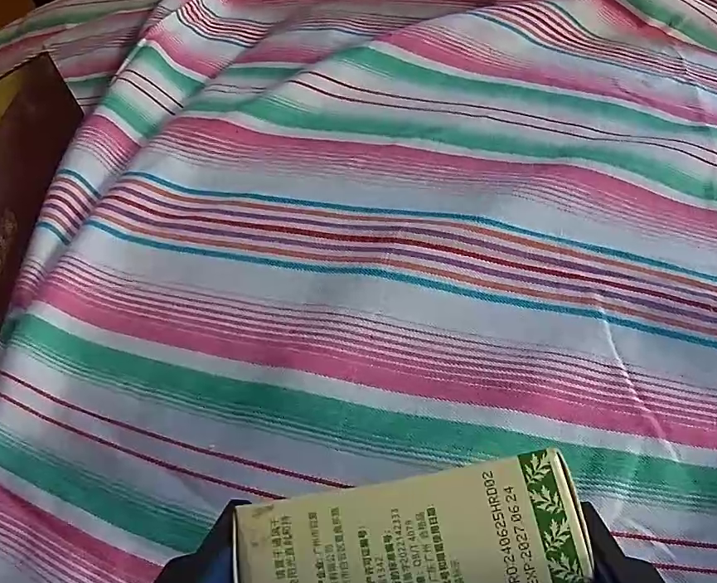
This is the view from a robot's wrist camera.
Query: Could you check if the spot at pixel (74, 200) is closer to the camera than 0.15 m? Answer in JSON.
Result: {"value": false}
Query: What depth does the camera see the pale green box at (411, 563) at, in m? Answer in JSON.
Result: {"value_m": 0.085}
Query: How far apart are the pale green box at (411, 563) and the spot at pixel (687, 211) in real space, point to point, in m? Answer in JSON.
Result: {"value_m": 0.181}
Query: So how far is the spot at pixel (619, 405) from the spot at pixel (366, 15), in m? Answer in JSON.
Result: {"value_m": 0.271}
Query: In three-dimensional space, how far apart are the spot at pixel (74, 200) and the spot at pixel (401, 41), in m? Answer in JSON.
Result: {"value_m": 0.178}
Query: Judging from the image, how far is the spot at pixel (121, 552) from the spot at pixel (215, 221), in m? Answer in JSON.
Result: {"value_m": 0.126}
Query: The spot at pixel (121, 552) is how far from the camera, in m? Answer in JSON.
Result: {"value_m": 0.127}
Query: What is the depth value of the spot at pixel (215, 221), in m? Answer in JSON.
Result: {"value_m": 0.197}
